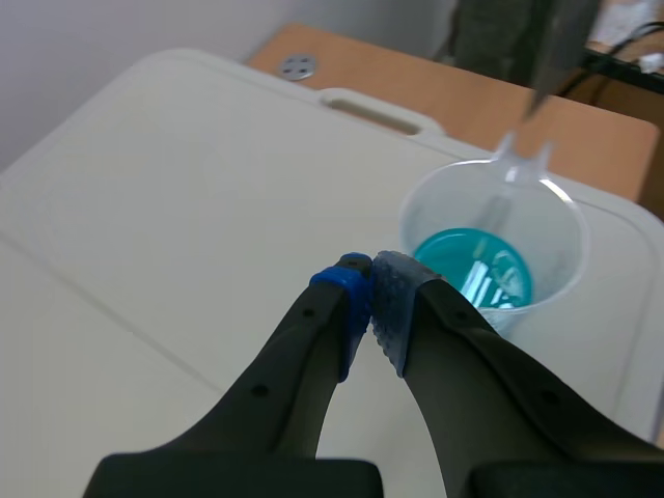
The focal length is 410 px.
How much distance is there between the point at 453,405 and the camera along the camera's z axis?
8.0cm

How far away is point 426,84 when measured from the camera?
0.708 m

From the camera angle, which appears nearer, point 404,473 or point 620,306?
point 404,473

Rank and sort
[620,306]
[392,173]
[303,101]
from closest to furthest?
[620,306]
[392,173]
[303,101]

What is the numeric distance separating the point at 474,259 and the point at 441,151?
12.4 cm

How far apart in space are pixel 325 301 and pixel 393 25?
131.4cm

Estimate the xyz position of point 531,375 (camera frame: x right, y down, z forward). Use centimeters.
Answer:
(3.2, 1.9, 6.7)

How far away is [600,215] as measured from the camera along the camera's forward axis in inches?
11.96

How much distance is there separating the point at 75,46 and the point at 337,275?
23.77 inches

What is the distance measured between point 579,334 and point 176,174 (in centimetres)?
34.0

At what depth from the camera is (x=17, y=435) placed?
263 mm

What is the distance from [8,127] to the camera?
497 millimetres

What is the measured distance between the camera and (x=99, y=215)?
13.72 inches

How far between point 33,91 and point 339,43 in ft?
1.729

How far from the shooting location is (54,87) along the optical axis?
521 mm

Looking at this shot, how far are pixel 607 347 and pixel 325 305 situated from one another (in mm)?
244

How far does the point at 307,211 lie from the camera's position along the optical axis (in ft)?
1.085

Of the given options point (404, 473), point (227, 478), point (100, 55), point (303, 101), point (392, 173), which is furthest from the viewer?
point (100, 55)

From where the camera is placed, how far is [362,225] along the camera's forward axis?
1.046 feet

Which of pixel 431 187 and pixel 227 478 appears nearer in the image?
pixel 227 478

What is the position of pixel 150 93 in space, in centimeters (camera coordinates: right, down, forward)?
(-19.5, -17.3, 42.8)

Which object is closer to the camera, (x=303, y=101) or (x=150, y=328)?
(x=150, y=328)

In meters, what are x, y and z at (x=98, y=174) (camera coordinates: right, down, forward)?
(-0.219, -0.076, 0.373)
